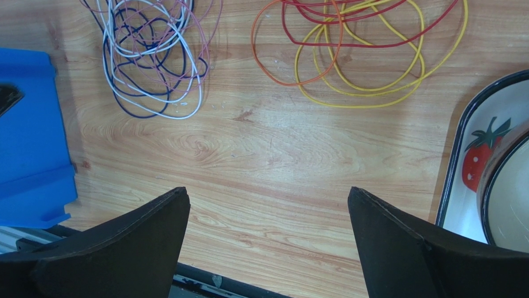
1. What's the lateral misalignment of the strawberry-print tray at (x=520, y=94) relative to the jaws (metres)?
Looks like 0.175 metres right.
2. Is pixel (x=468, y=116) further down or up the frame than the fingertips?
In the frame, pixel (x=468, y=116) appears further up.
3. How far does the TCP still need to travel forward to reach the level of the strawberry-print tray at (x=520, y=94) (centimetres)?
I'd say 7.9 centimetres.
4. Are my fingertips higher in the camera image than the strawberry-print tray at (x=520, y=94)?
No.
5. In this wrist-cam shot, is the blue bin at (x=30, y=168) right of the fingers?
No.
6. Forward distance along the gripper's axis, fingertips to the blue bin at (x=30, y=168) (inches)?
5.4 inches from the fingertips.
